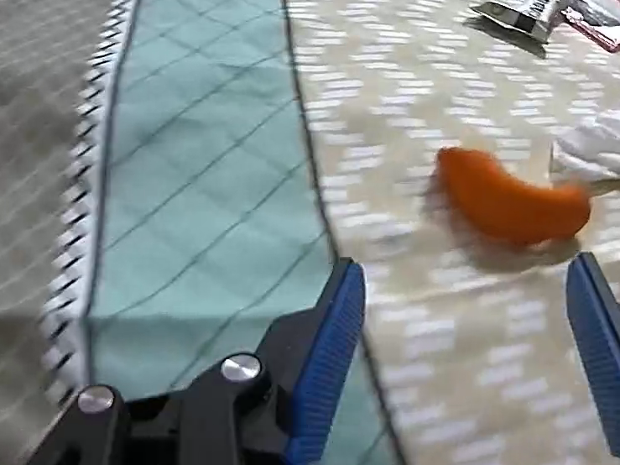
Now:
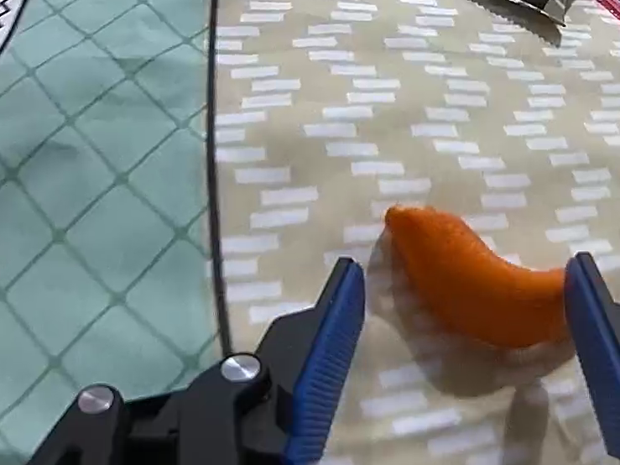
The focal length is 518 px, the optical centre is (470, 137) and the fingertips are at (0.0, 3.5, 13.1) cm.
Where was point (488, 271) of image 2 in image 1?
[511, 185]
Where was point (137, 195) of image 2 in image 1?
[252, 152]
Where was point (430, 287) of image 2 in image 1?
[470, 198]
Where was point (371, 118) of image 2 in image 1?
[415, 103]
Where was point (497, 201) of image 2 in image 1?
[508, 155]
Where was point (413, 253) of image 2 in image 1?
[458, 175]
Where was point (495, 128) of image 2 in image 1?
[503, 111]
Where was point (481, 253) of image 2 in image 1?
[506, 174]
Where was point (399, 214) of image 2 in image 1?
[446, 151]
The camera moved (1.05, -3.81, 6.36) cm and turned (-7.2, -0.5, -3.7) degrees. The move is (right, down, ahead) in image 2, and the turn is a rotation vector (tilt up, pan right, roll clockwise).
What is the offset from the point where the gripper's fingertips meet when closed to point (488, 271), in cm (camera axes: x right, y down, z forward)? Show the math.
Same point in image 1: (511, 185)
Lens distortion: small
With the camera's turn undone = (511, 185) rotated by (7.2, 0.5, 3.7) degrees = (514, 123)
Shift in y = 123 − 271 = -148 px
Pixels from centre = 123 − 137 = -14 px
Depth = (focal length × move down − pixels from centre × move ahead) ÷ shift = (518 × (-3.81) − (-14) × 6.36) ÷ (-148) = (-1973.58 − (-89.04)) ÷ (-148) = -1884.54 ÷ (-148) = 12.7 cm
Right of the camera = (x − centre x) × depth ÷ focal length = (488 − 470) × 12.7 ÷ 518 = 0.4 cm
Down from the camera = (y − centre y) × depth ÷ focal length = (271 − 137) × 12.7 ÷ 518 = 3.3 cm
From the fingertips = (right, down, depth) − fingertips = (0.4, 3.3, 12.7) − (0.0, 3.5, 13.1) = (0.4, -0.2, -0.4) cm
Between the fingers? yes
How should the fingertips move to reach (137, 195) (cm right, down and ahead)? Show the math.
Same point in image 1: (252, 152)
Lens distortion: too large to triangulate
Depth by eye ≈ 11.7 cm
Right of the camera ≈ -8.9 cm
Down from the camera ≈ 1.6 cm
From the fingertips = (right, down, depth) − fingertips = (-8.9, 1.6, 11.7) − (0.0, 3.5, 13.1) = (-8.9, -1.9, -1.4) cm
Between the fingers? no
